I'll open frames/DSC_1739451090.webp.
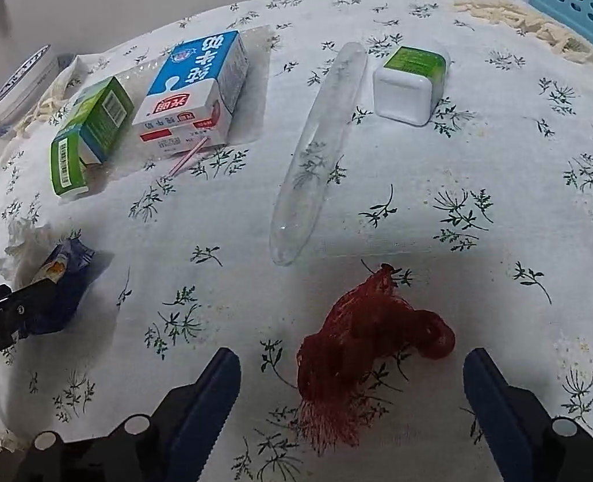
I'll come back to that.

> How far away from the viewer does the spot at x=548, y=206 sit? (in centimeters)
I'd estimate 18 cm.
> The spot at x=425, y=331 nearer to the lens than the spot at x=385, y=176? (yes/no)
yes
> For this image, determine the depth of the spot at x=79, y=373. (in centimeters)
20 cm.
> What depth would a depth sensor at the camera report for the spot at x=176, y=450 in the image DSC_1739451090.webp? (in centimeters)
I'd estimate 7 cm.
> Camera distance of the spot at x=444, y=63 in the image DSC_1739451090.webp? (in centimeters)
Estimated at 21 cm.
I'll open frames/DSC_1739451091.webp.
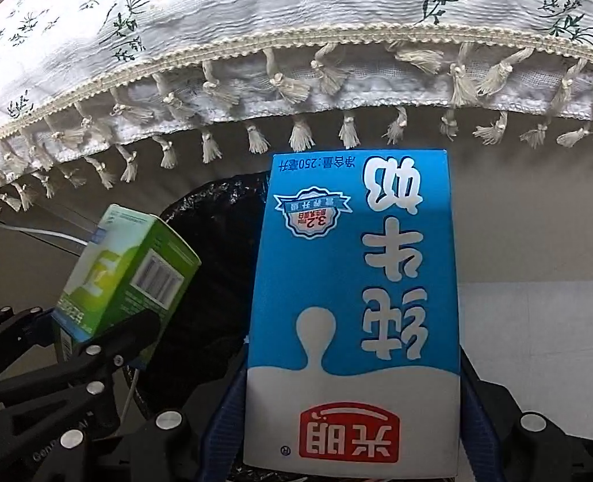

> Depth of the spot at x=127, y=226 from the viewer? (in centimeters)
Around 17 cm.
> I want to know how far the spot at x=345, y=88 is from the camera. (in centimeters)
It's roughly 17 cm from the lens.
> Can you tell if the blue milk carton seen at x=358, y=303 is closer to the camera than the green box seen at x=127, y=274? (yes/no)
yes
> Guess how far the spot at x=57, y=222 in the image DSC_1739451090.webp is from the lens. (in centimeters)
29 cm.
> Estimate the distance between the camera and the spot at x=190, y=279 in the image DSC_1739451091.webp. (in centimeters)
Looks like 19 cm.
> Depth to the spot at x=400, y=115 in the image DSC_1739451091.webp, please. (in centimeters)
About 19 cm from the camera.
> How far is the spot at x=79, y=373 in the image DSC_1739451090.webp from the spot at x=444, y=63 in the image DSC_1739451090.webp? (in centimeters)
I'd say 33 cm.
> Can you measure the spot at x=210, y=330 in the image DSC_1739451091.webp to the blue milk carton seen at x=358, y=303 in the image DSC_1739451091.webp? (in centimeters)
About 39 cm.
